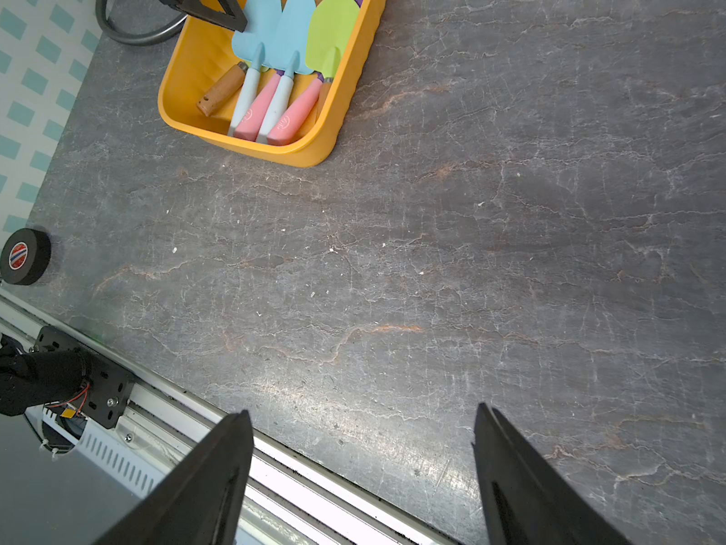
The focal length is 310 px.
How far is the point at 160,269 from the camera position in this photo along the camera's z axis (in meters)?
0.432

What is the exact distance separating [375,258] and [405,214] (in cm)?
5.9

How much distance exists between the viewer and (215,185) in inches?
16.97

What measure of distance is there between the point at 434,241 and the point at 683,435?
0.261 meters

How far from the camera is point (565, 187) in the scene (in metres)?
0.316

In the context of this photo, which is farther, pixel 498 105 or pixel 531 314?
pixel 498 105

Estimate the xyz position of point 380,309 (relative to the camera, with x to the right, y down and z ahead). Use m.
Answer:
(0.020, 0.038, 0.345)

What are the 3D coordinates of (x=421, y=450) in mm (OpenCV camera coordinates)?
(59, 167, 313)

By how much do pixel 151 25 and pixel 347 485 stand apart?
732mm

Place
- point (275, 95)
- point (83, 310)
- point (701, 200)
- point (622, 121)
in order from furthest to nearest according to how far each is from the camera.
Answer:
point (83, 310)
point (275, 95)
point (622, 121)
point (701, 200)

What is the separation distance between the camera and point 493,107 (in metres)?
0.347

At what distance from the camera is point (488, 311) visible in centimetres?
31.7

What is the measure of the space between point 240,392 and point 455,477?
255 millimetres

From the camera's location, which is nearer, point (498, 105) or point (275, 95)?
point (498, 105)

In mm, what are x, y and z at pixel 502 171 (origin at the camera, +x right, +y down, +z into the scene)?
(152, -103, 334)

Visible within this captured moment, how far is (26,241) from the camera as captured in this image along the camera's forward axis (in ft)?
1.593

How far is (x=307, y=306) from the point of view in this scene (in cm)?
36.7

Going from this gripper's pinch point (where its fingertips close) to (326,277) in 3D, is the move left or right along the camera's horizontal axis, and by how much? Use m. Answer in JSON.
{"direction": "left", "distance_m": 0.042}

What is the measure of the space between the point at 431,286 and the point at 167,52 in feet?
1.850

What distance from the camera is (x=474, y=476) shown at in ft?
0.980

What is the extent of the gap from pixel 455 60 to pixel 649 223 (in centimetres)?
26.4

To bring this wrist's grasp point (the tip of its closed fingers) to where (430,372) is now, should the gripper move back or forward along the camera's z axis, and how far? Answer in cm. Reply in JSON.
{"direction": "forward", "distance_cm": 22.6}

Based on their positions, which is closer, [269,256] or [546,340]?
[546,340]

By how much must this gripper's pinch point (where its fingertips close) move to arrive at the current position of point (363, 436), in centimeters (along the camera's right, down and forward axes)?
(0.2, 11.4, 23.3)

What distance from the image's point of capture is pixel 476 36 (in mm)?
365

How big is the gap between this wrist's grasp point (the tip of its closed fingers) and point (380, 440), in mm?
256

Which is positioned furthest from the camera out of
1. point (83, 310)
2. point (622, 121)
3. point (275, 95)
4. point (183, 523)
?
point (83, 310)
